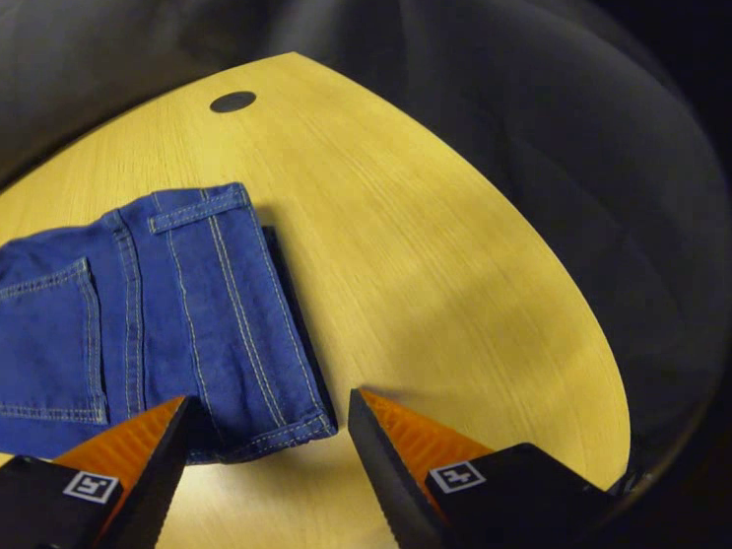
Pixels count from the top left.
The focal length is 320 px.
is the camera less than 30 centimetres away from the pale wooden counter located at (443, 247)
(1) Yes
(2) No
(1) Yes
is the camera less than 7 centimetres away from pixel (250, 305)
(1) No
(2) Yes
(1) No
is the camera less than 90 centimetres away from pixel (377, 68)
(1) No
(2) Yes
(2) Yes
